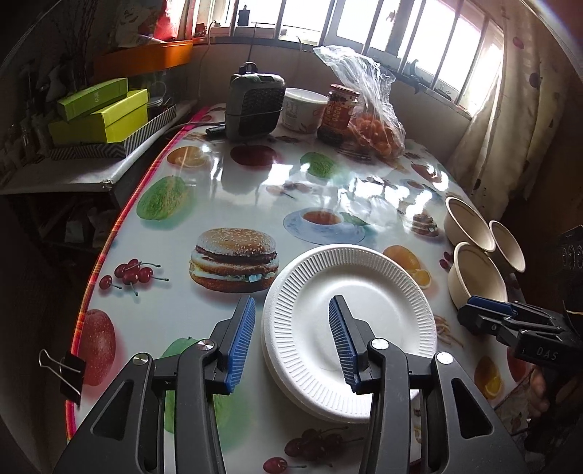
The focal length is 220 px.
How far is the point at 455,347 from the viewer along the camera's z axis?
0.20 meters

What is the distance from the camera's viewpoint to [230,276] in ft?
0.72

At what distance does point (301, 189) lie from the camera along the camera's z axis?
0.33m

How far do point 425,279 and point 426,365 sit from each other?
240 millimetres

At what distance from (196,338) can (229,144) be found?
1.123 ft

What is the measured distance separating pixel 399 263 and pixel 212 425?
28.2cm

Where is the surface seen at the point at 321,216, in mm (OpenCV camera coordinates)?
(42, -39, 299)

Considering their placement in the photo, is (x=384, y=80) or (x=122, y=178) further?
(x=384, y=80)

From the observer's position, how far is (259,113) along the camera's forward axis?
1.179 feet

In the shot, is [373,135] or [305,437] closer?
[305,437]

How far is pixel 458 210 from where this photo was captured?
34.1 centimetres

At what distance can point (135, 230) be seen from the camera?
226 millimetres

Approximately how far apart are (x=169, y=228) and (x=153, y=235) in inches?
0.86

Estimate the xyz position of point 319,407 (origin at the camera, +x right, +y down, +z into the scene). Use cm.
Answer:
(2.1, 11.6, 12.9)

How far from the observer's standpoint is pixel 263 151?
0.38 metres

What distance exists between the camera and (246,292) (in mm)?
212

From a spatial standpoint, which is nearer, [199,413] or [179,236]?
[199,413]
